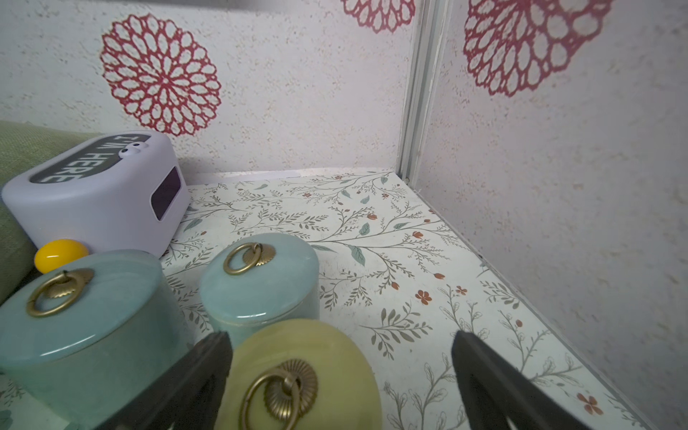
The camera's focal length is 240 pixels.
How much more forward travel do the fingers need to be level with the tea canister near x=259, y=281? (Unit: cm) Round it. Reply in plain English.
5 cm forward.
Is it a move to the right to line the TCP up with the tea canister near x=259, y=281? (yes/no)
No.
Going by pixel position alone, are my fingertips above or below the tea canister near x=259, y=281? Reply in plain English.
The fingertips appear below the tea canister near x=259, y=281 in the 2D image.
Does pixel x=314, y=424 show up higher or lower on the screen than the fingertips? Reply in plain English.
In the picture, pixel x=314, y=424 appears lower than the fingertips.
